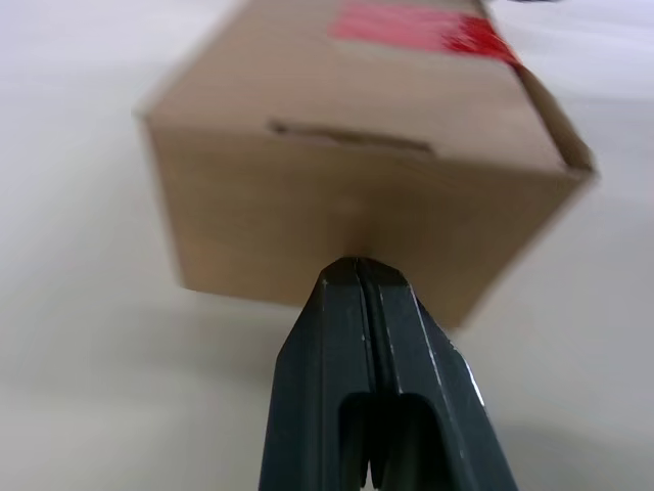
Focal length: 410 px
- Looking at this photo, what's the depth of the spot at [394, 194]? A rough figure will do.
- 3 in.
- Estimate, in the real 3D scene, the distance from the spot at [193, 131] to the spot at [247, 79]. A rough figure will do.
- 1 in.
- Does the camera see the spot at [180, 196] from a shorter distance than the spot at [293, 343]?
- No.
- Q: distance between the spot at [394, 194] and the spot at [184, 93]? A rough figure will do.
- 2 in.
